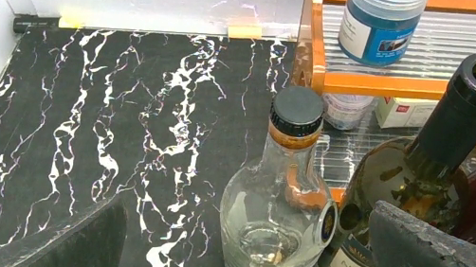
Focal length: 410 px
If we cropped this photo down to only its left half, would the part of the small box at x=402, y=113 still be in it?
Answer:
no
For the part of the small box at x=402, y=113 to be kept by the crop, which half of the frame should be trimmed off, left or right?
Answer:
left
